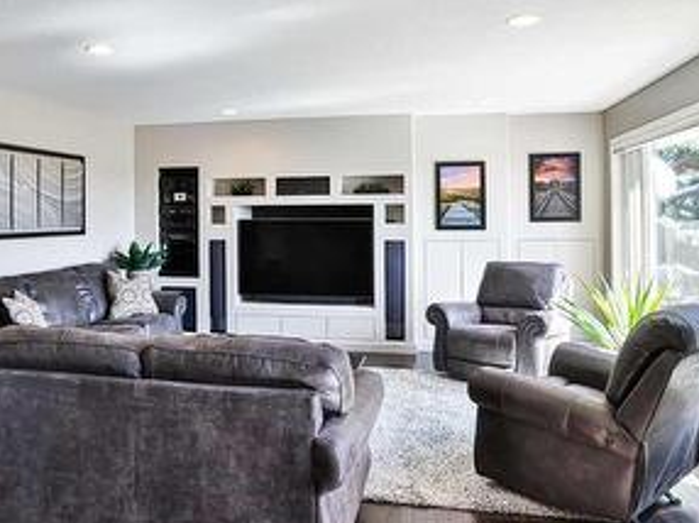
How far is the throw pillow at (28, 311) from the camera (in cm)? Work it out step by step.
Opposite edges: (2, 298), (49, 325)
Real span: about 37.5 cm
Apparent span = sqrt((49 - 2)^2 + (325 - 298)^2) = 54 px
Focal length: about 620 px
Distance = focal length * real span / apparent span = 620 * 37.5 / 54 = 430.6 cm
